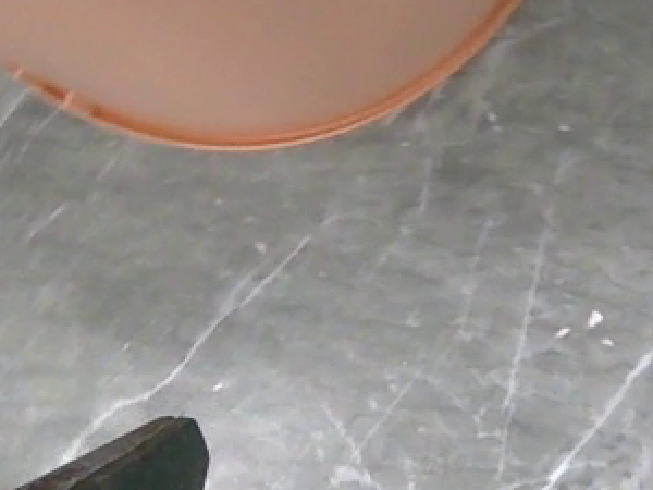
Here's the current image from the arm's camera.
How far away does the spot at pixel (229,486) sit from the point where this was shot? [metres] Roughly 0.359 metres
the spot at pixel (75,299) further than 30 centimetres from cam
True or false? True
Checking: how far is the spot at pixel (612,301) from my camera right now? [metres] Roughly 0.343 metres
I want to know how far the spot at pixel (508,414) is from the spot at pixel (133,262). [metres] Roughly 0.149 metres
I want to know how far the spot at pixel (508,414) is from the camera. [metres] Roughly 0.348 metres
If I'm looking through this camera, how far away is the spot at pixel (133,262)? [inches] Roughly 14.2 inches
